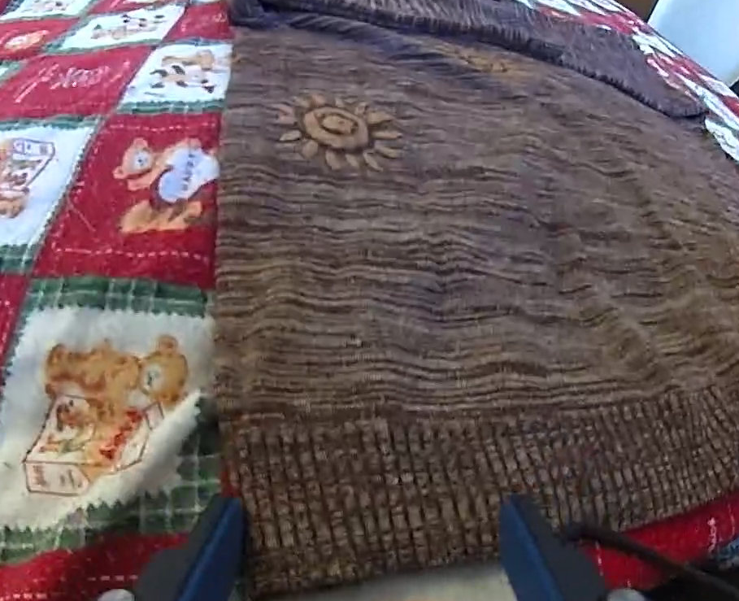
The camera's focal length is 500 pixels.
Prompt: Pixel column 706, row 32 and pixel column 496, row 147: distance? Report lengths in millimeters. No need to be exact. Don't use digits.
Response: Two thousand seven hundred eighty-three millimetres

Prompt: Next: pixel column 582, row 7 or pixel column 496, row 147, which is closer to the camera?
Response: Pixel column 496, row 147

Prompt: Work out how far pixel column 132, row 239 is from the camera's viewpoint. Report lengths in millimeters. No need to be exact. Don't use digits.
Response: One hundred sixty millimetres

Prompt: How far back from the lens is pixel column 540, row 319? Report lengths in millimeters. No need to be exact. Don't use digits.
Response: One hundred seventy-two millimetres

Prompt: Guess how far pixel column 424, row 250 is from the lens. Report lengths in millimeters. No need to be exact. Don't use digits.
Response: One hundred seventy-nine millimetres

Prompt: Length of the straight line joining pixel column 540, row 319 and pixel column 582, row 7? Report lengths in millimeters. No need to be exact. Don't use digits.
Response: Seven hundred twenty-six millimetres

